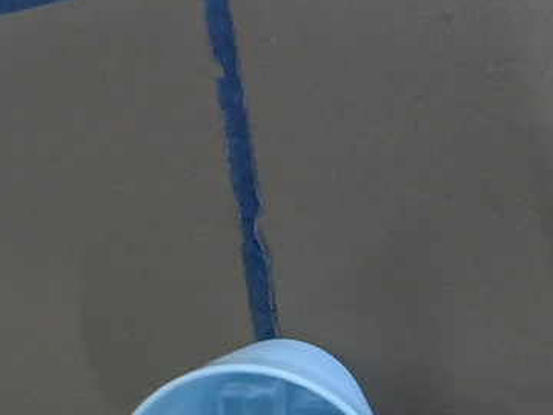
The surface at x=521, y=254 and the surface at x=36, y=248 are 176 mm apart.
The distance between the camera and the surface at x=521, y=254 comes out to 247 mm.
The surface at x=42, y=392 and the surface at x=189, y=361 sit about 61 mm from each other.
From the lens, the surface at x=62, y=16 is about 267 mm away.
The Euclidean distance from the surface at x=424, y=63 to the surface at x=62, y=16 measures 138 mm.
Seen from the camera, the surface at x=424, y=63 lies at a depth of 249 mm.
